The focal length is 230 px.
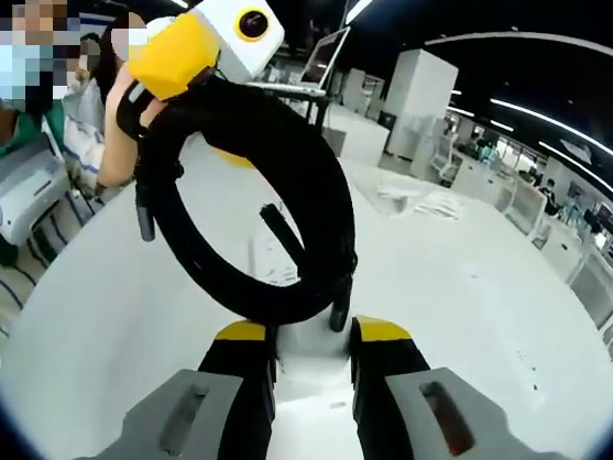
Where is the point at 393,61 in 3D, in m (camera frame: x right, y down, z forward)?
(2.097, -4.113, 4.311)

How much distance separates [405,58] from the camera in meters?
3.851

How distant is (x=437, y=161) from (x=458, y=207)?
3.078m

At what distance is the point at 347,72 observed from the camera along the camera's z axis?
15.387 feet

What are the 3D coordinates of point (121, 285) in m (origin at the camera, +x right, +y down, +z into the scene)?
(-0.189, 0.059, 0.178)

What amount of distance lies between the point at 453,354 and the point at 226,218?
1.129 ft

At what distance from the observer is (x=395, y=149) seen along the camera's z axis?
4.394 meters

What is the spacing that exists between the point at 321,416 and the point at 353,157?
2212 millimetres

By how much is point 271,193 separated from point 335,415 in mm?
356

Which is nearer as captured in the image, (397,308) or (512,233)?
(397,308)

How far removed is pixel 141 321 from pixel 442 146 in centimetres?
378.3

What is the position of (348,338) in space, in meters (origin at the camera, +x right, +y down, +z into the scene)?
(0.018, 0.048, 0.095)

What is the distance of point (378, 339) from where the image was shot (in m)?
0.085

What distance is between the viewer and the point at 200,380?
0.057m

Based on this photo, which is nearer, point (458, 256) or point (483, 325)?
point (483, 325)

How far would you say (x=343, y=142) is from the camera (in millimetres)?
2039

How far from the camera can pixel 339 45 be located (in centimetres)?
53.6

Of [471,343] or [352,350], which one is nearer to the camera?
[352,350]

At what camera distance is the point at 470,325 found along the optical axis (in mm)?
239

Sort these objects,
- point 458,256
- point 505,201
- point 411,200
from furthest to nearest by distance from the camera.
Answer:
point 505,201
point 411,200
point 458,256

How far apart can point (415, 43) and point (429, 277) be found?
5410mm

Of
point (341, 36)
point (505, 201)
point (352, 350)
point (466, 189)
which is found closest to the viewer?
point (352, 350)

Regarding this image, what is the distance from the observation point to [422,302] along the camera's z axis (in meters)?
0.267
